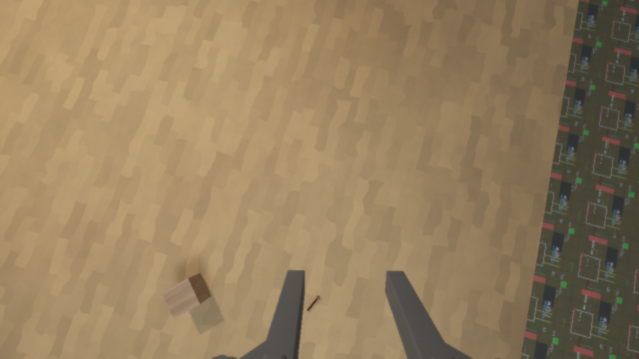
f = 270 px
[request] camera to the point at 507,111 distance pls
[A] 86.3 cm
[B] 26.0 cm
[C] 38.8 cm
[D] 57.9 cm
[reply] [C]
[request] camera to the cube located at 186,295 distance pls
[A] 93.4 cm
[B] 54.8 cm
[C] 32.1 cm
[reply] [C]
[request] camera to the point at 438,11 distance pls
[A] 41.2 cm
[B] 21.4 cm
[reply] [A]
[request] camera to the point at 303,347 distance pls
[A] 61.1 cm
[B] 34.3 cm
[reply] [B]
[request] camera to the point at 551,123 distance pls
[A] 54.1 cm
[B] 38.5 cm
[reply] [B]
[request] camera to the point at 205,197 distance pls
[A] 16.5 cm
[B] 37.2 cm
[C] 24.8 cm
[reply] [B]
